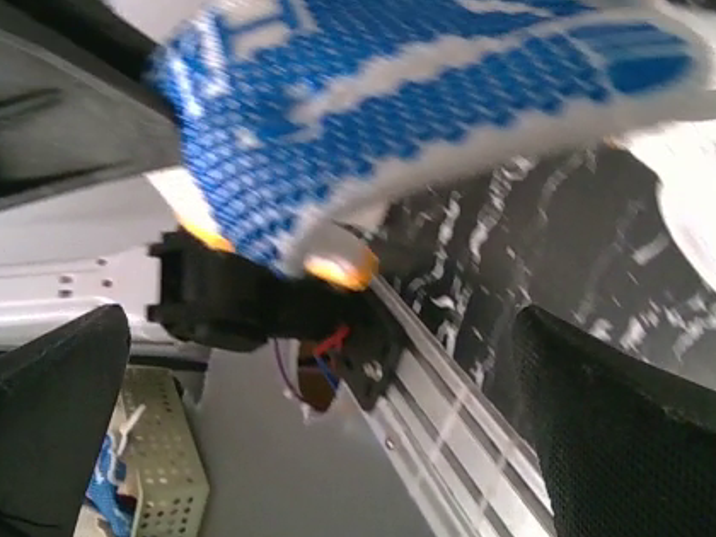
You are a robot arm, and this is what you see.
depth from camera for the surface at (527, 450)
[metres] Number only.
=> 0.366
The surface at (111, 28) and the surface at (150, 287): which one is nearer to the camera?
=> surface at (111, 28)
Not the pixel distance, the real one: how far is the surface at (203, 334) from the surface at (150, 287) (metres)? Number only.
=> 0.049
What's the spatial distance between the surface at (357, 333) and the surface at (111, 28) (metres)? Number only.
=> 0.373
Report the depth value at the surface at (438, 149). [metres] Number only.
=> 0.117
